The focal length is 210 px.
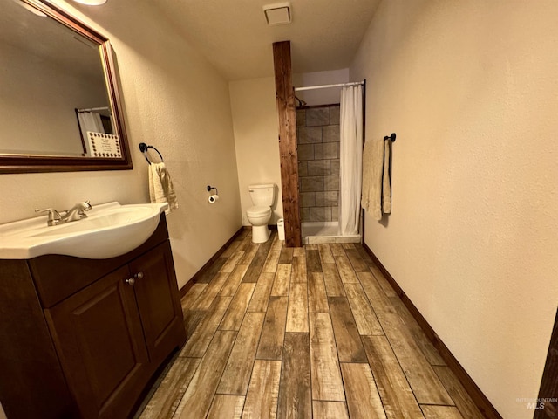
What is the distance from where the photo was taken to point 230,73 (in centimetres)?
289

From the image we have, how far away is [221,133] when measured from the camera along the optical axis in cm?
278

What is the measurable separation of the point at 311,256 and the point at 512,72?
2030 millimetres

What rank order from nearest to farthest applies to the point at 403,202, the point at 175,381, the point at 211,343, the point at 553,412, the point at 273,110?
the point at 553,412 → the point at 175,381 → the point at 211,343 → the point at 403,202 → the point at 273,110

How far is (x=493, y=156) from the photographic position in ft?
2.61

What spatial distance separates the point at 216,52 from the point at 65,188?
210cm

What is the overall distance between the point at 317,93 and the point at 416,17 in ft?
6.47

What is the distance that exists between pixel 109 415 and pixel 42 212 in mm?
840

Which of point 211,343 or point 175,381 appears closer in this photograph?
point 175,381

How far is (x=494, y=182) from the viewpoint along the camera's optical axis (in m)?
0.80

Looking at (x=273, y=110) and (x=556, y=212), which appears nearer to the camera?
(x=556, y=212)

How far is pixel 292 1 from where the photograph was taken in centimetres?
169

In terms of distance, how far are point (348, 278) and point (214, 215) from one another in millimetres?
1585

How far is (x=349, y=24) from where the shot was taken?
202cm

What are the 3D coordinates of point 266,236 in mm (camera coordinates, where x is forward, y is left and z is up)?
(2998, 176, -383)

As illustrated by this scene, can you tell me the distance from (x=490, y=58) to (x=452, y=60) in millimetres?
220

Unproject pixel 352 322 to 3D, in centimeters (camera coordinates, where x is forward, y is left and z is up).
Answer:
(142, -49, -75)

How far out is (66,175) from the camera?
101cm

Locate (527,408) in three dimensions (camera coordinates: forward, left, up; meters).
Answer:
(0.71, -0.82, -0.66)

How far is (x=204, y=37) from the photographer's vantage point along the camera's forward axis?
205 centimetres

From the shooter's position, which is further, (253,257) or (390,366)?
(253,257)

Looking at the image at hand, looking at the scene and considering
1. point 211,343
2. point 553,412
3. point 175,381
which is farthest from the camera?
point 211,343

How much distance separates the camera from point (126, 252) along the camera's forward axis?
0.91 metres
